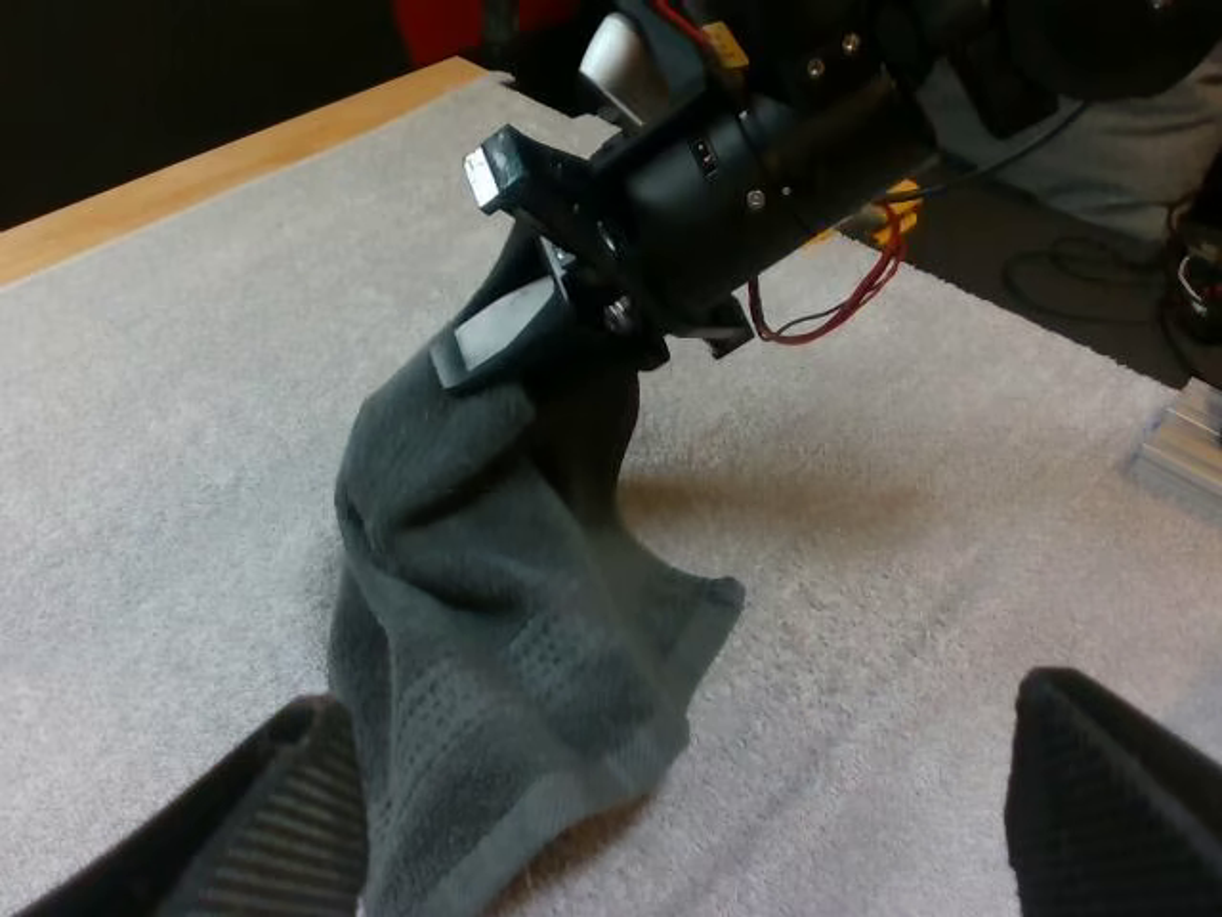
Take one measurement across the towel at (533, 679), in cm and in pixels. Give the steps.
Physical span ≈ 16.2 cm
Endpoints: (527, 859), (544, 395)
Span in the image = √((544 - 527)² + (859 - 395)²) = 464 px
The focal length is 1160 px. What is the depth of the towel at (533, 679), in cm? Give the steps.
Distance = focal length · physical span / span in the image = 1160 · 16.2 / 464 = 40.5 cm
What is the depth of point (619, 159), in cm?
37.3
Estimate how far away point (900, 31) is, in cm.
33.9
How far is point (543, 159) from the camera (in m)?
0.353
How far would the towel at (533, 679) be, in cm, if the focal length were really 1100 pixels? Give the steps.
Distance = focal length · physical span / span in the image = 1100 · 16.2 / 464 = 38.4 cm
